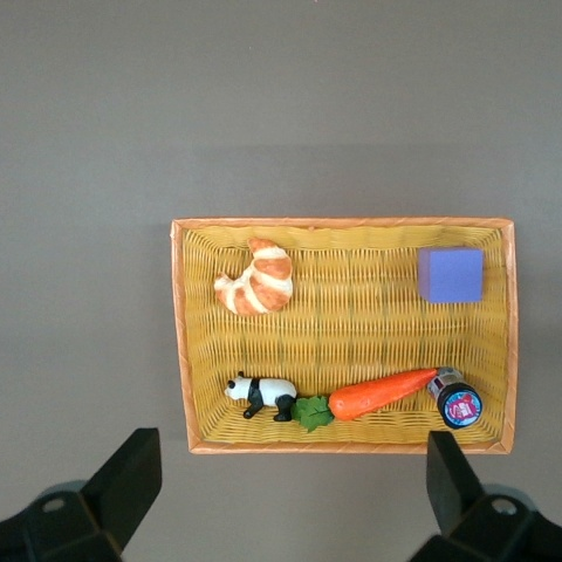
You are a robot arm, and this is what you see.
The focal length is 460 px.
[request] I'm trying to aim at the croissant — tell me the sideways and up/down shift. Roughly is fine. Tell me briefly.
[reply] 6 cm left and 2 cm up, roughly.
[request] The basket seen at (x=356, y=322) is on the left or the right of the end effector? Tell me briefly.
[reply] Right, that's it.
[request] How far ahead of your fingertips is the basket, counting only the way the gripper faces? Roughly is fine. Tell me briefly.
[reply] Around 43 cm to go.
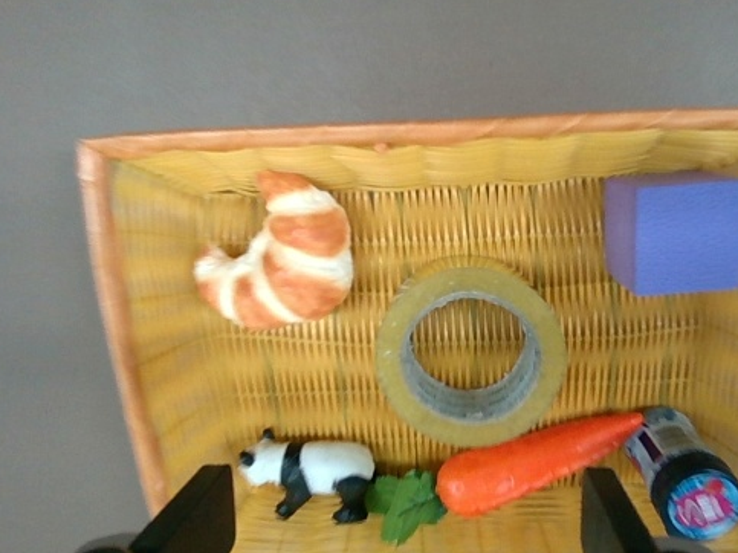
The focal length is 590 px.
[request] I'm trying to aim at the basket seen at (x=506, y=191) — tell me the sideways and up/down shift. Roughly is fine. Tell me briefly.
[reply] 5 cm right and 10 cm up, roughly.
[request] The tape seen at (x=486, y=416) is on the left or the right of the end effector? Tell me briefly.
[reply] Right, that's it.
[request] How far ahead of your fingertips is the tape, counting only the way the gripper faces? Roughly is fine. Tell me briefly.
[reply] Around 20 cm to go.
